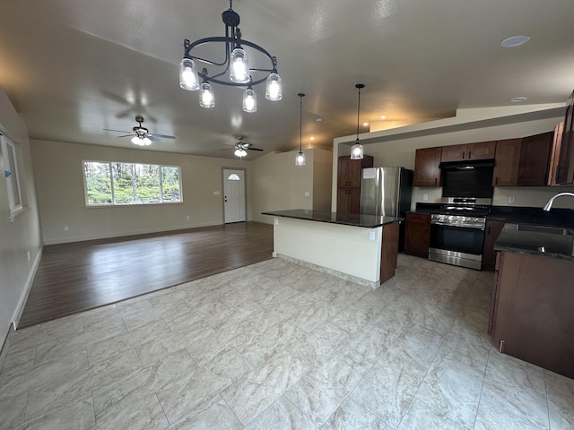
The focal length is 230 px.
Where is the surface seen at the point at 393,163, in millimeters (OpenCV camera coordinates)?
(2435, -1181, 5359)

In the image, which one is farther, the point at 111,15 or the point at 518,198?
the point at 518,198

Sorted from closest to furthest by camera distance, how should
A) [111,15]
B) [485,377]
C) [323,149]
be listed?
[485,377]
[111,15]
[323,149]

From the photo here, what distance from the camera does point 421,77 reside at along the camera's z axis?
2.87 metres

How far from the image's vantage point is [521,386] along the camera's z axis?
1.61m

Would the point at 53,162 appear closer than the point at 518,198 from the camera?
No

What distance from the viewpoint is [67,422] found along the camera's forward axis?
1.35 metres

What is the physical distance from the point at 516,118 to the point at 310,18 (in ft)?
12.2

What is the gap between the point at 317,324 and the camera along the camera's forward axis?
2.32 meters

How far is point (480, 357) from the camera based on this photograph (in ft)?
6.18

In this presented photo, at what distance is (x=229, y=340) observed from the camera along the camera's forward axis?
208 cm

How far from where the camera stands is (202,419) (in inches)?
53.8

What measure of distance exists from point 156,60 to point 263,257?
11.0 ft

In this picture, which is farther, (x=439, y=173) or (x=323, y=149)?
(x=323, y=149)

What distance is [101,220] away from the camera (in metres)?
6.12

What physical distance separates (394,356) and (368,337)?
0.88ft

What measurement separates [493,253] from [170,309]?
15.5ft

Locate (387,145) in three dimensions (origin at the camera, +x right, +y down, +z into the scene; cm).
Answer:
(232, -160, 538)

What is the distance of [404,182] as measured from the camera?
465 centimetres

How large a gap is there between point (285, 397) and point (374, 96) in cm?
390

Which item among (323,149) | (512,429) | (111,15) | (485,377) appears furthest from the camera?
(323,149)

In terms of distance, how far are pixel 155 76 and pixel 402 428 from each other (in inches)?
170

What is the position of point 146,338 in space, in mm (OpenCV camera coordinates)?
(-1268, 1114, 2113)
